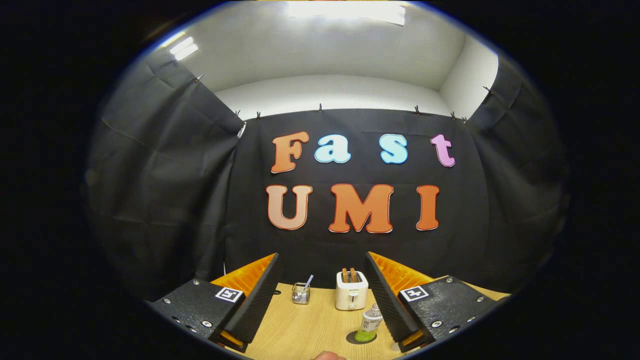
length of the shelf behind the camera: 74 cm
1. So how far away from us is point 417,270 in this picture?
Approximately 68.9cm.
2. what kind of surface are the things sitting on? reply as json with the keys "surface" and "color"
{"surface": "wooden table", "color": "light brown"}
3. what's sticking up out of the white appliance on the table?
there are brown slices that look like bread sticking out of the toaster.
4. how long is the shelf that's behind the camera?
the shelf behind the camera is 74 cm long.
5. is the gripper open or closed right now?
it's open
